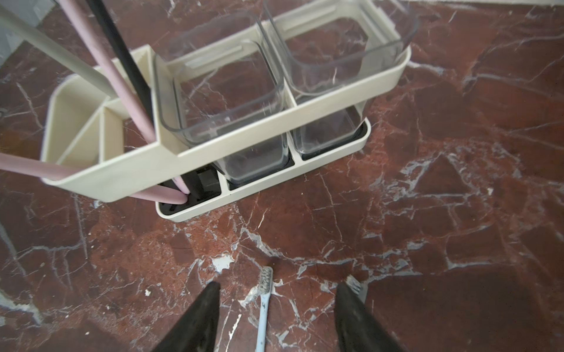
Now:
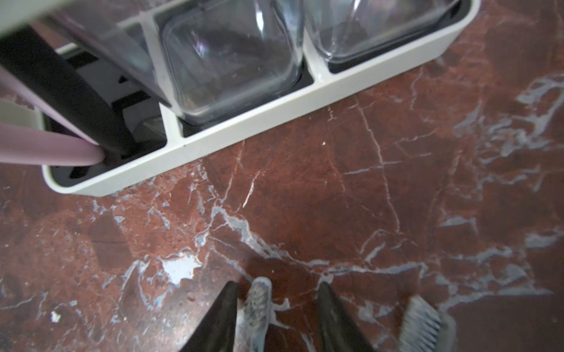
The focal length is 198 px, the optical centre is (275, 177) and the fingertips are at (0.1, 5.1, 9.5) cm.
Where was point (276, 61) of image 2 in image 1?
[276, 154]
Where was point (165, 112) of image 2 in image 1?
[220, 177]
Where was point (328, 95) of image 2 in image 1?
[303, 169]
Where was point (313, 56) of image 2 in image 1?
[294, 152]
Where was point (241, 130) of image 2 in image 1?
[258, 187]
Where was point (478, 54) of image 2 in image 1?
[380, 148]
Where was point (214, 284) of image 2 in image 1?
[241, 272]
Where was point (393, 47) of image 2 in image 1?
[332, 148]
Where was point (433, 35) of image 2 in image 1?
[350, 143]
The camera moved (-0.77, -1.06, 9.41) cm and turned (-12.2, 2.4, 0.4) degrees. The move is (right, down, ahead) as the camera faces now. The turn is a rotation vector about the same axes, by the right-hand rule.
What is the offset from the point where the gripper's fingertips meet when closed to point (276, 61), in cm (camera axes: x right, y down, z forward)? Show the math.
Same point in image 1: (276, 154)
Lens distortion: small
Corrected for the turn = (276, 154) rotated by (12.2, -2.4, -0.4) degrees = (267, 109)
Disparity in y = 109 − 61 = 48 px
Pixels from centre = 109 − 177 = -68 px
Depth = (focal length × move down − pixels from centre × move ahead) ÷ disparity = (198 × (-1.06) − (-68) × 9.41) ÷ 48 = (-209.88 − (-639.88)) ÷ 48 = 430 ÷ 48 = 9.0 cm
Right of the camera ≈ 0.1 cm
Down from the camera ≈ -4.9 cm
From the fingertips = (right, down, depth) − fingertips = (0.1, -4.9, 9.0) − (0.1, 5.1, 9.5) = (0.0, -10.0, -0.5) cm
Between the fingers? no
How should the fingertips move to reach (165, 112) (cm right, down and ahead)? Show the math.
Same point in image 1: (220, 177)
Lens distortion: small
Corrected for the turn = (220, 177) rotated by (12.2, -2.4, -0.4) degrees = (209, 134)
Disparity in x = 209 − 165 = 44 px
Pixels from centre = 209 − 275 = -66 px
Depth = (focal length × move right − pixels from centre × move ahead) ÷ disparity = (198 × (-0.77) − (-66) × 9.41) ÷ 44 = (-152.46 − (-621.06)) ÷ 44 = 468.6 ÷ 44 = 10.7 cm
Right of the camera ≈ -5.9 cm
Down from the camera ≈ -3.2 cm
From the fingertips = (right, down, depth) − fingertips = (-5.9, -3.2, 10.7) − (0.1, 5.1, 9.5) = (-6.0, -8.3, 1.2) cm
Between the fingers? no
